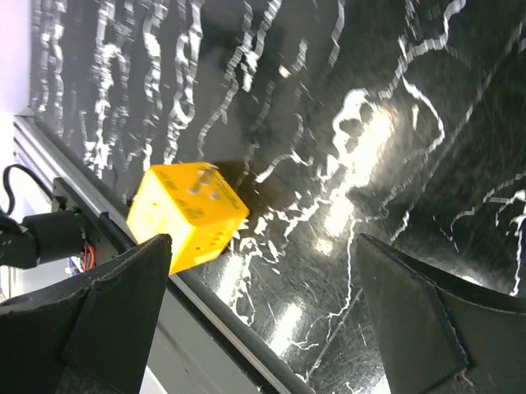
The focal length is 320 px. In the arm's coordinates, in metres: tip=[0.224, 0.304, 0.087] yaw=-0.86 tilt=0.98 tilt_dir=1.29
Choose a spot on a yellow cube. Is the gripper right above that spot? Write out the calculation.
Yellow cube: pixel (185, 201)
Going straight down, the gripper lands at: (336, 221)
Gap right in the picture ≈ -0.086 m
Gap up in the picture ≈ 0.012 m
Picture right, in the arm's axes = (cos(yaw), sin(yaw)) = (cos(-0.86), sin(-0.86)) = (0.652, -0.758)
Picture up, in the arm's axes = (-sin(yaw), cos(yaw)) = (0.758, 0.652)
Move = gap right × picture right + gap up × picture up = -0.086 × (0.652, -0.758) + 0.012 × (0.758, 0.652) = (-0.047, 0.073) m
Goal = tip + move = (0.224, 0.304) + (-0.047, 0.073) = (0.177, 0.377) m
Length of the move = √((-0.047)² + 0.073²) = 0.087 m
Lined up (within 0.02 m)? 0.087 ≥ 0.02, so no
